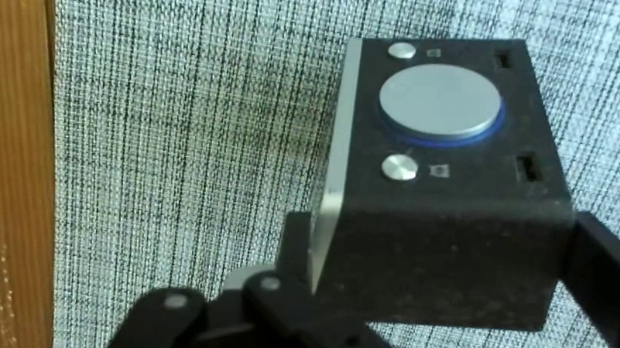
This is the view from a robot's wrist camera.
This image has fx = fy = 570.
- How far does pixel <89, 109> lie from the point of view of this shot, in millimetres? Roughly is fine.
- approximately 279 mm
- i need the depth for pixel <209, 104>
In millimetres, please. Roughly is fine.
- approximately 270 mm
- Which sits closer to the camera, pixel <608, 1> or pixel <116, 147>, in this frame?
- pixel <608, 1>
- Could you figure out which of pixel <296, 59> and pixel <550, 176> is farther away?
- pixel <296, 59>
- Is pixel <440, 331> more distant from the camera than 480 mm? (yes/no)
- no
